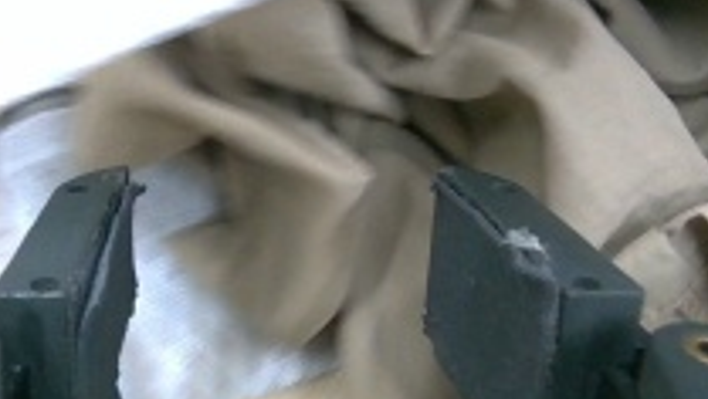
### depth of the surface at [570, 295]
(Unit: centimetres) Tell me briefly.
Looking through the camera, the surface at [570, 295] is about 7.5 centimetres away.

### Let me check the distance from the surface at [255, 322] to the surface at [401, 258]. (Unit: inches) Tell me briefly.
The Euclidean distance from the surface at [255, 322] to the surface at [401, 258] measures 1.3 inches.

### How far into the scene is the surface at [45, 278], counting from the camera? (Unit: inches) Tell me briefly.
The range from the camera to the surface at [45, 278] is 2.7 inches.

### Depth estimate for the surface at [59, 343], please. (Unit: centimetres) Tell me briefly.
The distance between the lens and the surface at [59, 343] is 6.7 centimetres.

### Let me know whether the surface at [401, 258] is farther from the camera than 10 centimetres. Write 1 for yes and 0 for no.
1

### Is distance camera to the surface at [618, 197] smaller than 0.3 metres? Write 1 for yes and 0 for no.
1

